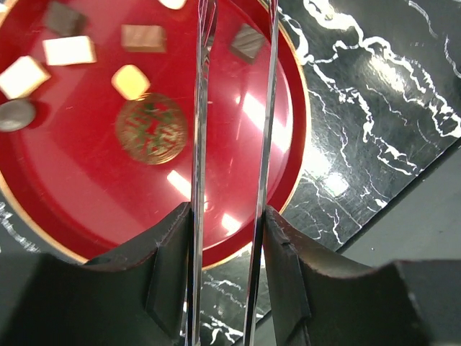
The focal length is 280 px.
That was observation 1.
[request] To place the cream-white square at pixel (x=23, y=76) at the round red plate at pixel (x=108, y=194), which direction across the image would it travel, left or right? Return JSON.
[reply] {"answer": "right"}
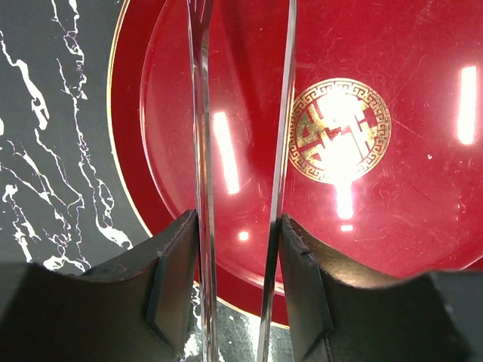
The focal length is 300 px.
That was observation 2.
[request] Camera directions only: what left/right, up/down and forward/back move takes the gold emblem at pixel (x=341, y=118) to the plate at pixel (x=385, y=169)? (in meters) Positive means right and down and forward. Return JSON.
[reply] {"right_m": 0.032, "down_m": 0.033, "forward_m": 0.006}
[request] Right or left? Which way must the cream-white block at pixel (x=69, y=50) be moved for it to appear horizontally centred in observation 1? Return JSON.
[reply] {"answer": "right"}
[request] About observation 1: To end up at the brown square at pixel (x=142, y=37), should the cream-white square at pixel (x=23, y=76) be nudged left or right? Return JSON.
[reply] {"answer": "right"}
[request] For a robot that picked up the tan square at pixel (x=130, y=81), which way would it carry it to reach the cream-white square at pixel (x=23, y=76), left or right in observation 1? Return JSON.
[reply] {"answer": "left"}
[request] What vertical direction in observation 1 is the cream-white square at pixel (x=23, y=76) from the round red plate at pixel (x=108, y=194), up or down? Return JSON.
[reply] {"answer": "up"}
